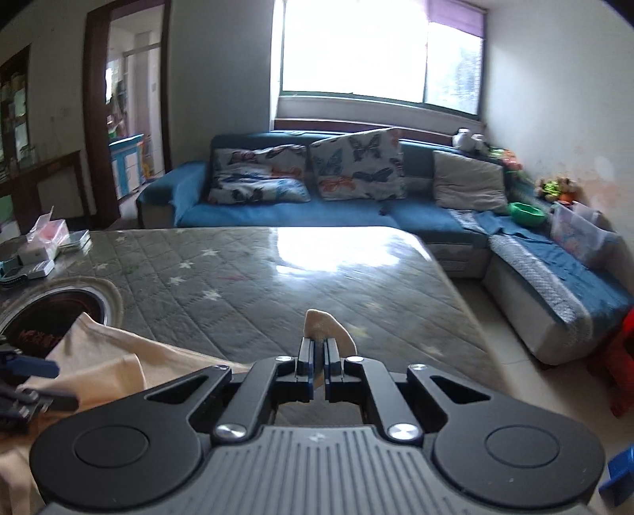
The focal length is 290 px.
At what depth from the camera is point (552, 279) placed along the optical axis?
1.038 metres

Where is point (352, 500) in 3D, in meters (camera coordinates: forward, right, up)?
(0.039, 0.006, -0.039)

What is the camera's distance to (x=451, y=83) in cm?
222.6

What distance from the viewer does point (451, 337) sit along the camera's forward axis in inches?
12.65

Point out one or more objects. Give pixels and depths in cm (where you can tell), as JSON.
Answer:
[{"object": "blue sofa", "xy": [317, 205], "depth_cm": 161.1}, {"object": "garment", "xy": [323, 322]}]

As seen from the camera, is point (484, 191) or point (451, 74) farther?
point (451, 74)

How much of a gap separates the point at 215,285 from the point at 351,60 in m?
2.674

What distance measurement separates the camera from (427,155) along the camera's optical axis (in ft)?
6.073

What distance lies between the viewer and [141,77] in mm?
2832

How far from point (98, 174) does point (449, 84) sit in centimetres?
333.0

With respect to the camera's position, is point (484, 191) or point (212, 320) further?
point (484, 191)

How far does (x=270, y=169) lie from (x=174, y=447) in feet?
6.021

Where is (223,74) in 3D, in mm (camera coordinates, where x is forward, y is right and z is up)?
(1594, -650, 1377)

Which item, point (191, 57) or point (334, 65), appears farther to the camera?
point (334, 65)

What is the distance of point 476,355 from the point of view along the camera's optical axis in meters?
0.296

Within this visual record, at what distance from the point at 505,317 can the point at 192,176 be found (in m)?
1.884

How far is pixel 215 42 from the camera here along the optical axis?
4.751 feet

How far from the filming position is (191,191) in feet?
4.778
